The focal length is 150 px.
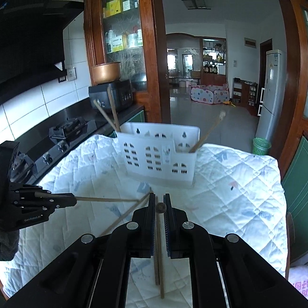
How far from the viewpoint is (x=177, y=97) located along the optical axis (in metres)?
4.14

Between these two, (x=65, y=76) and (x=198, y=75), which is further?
(x=198, y=75)

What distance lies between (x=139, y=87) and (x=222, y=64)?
4012mm

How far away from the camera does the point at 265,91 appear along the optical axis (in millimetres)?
1492

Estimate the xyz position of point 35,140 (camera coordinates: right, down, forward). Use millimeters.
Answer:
(-827, -104, 769)

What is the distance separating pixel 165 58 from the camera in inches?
40.75

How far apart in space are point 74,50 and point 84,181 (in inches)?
46.56

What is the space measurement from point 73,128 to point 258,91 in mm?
4335

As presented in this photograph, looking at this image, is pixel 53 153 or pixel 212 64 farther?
pixel 212 64

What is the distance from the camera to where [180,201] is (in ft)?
1.09

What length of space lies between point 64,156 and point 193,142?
59.7 centimetres

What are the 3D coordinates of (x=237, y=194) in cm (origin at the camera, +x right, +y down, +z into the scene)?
(21.2, 10.2, 31.9)

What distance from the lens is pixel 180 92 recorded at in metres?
4.41

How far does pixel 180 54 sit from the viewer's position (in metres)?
4.04

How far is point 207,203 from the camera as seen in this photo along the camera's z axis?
31.6 centimetres

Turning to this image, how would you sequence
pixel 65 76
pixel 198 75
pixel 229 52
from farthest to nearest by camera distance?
pixel 198 75 > pixel 229 52 > pixel 65 76

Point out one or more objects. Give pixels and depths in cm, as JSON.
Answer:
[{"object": "caddy", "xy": [160, 158], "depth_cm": 33.5}, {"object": "black cooker", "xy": [123, 91], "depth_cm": 95.0}]

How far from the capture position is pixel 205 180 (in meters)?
0.38
